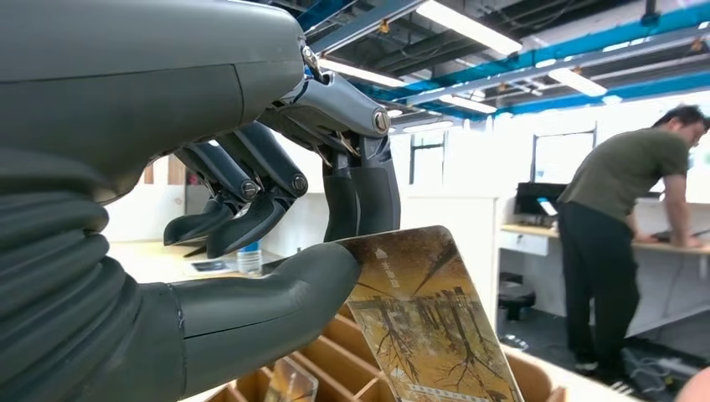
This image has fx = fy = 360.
The z-distance from the camera to pixel (416, 219) is 472 millimeters.
